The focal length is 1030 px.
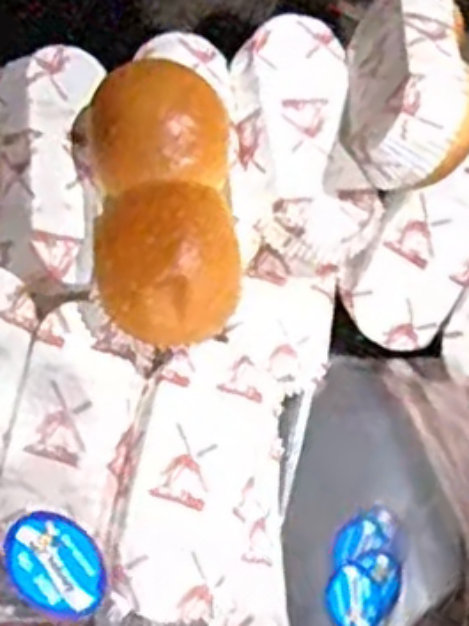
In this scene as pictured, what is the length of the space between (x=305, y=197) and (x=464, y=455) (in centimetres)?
17.4

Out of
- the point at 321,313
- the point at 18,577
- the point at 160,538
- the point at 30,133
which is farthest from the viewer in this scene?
the point at 321,313

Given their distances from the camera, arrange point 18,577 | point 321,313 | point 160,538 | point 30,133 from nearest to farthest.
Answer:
point 18,577, point 160,538, point 30,133, point 321,313

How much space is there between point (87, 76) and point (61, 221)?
9.0 cm

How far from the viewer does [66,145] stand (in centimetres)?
55.5

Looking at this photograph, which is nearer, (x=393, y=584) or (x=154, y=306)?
(x=154, y=306)

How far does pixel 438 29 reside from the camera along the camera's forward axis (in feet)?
1.775

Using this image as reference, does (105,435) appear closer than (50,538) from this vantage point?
No

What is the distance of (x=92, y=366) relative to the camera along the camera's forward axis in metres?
0.529

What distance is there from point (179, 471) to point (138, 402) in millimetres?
46

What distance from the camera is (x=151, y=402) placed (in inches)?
20.59

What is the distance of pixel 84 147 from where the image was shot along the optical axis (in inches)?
22.01

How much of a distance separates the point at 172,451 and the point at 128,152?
15.1 cm

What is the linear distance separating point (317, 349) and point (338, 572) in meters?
0.125

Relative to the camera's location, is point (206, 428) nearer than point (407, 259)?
Yes

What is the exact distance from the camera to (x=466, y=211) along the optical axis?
1.897 feet

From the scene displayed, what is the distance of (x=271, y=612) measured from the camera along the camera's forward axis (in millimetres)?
543

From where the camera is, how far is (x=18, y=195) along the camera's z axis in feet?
1.771

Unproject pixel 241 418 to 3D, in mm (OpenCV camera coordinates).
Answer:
(3, 53, 522)

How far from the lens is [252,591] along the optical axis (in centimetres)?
53.3

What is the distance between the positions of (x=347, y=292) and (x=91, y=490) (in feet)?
0.658

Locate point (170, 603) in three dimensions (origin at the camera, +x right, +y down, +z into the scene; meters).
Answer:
(-0.029, 0.133, 0.479)

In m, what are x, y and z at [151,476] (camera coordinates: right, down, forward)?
(-0.040, 0.079, 0.504)
